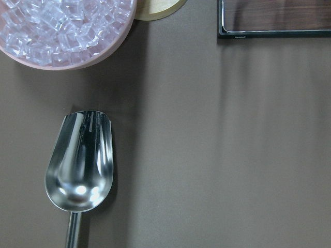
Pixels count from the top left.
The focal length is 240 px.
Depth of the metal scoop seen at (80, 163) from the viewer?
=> 0.357m
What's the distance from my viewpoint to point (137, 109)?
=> 0.377m
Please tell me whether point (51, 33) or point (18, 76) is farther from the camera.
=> point (18, 76)
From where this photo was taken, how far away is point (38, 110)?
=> 0.381m
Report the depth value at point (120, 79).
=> 0.377m
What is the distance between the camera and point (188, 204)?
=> 0.377m
